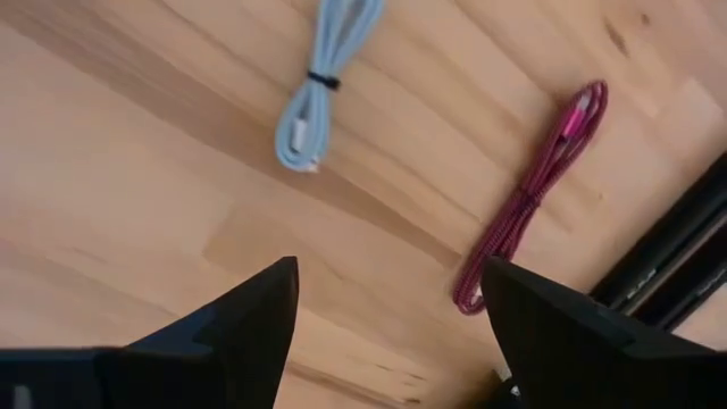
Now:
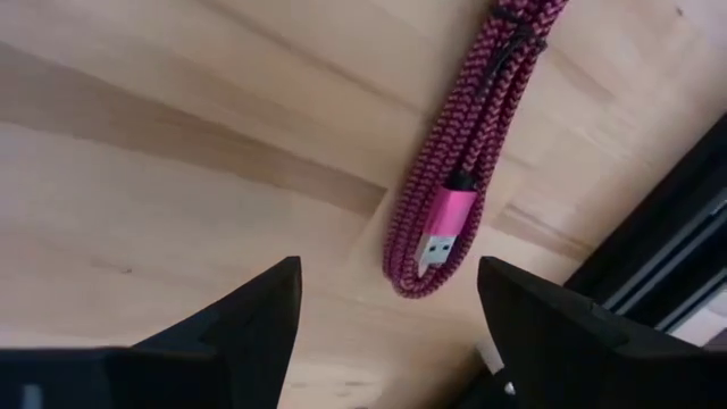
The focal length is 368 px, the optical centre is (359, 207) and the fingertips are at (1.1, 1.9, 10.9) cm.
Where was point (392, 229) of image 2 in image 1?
[462, 275]
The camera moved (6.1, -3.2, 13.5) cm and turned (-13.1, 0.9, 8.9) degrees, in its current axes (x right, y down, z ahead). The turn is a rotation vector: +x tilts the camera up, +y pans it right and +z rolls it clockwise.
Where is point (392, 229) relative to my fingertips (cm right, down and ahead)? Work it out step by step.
Same point in image 1: (462, 275)
Lens distortion: small
With the camera's turn undone = (462, 275) rotated by (13.1, -0.9, -8.9) degrees = (457, 174)
Parallax in x = 457 - 392 = 65 px
Pixels from centre = 457 - 359 = 98 px
Depth = (focal length * move right - pixels from centre * move ahead) / parallax = (368 * 6.1 - 98 * 13.5) / 65 = (2244.8 - 1323) / 65 = 921.8 / 65 = 14.2 cm
Right of the camera = (x - centre x) * depth / focal length = (392 - 359) * 14.2 / 368 = 1.3 cm
Down from the camera = (y - centre y) * depth / focal length = (229 - 207) * 14.2 / 368 = 0.8 cm
From the fingertips = (right, down, depth) - fingertips = (1.3, 0.8, 14.2) - (1.1, 1.9, 10.9) = (0.2, -1.1, 3.3) cm
If I closed now, would that point be between the fingertips? no
